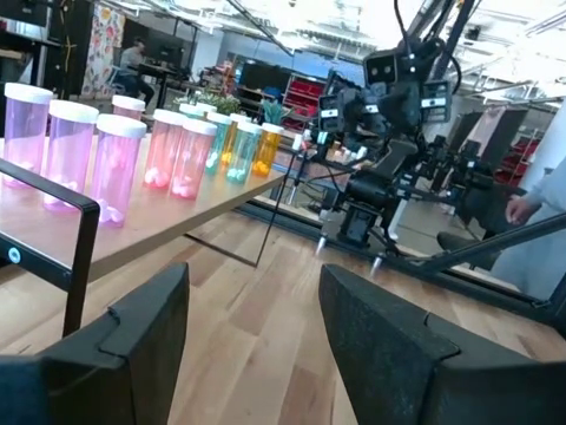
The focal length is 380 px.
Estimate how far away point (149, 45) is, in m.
5.15
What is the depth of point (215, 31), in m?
4.62
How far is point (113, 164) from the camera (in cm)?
21.6
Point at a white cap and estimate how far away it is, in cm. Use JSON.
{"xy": [20, 92], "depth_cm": 22.8}
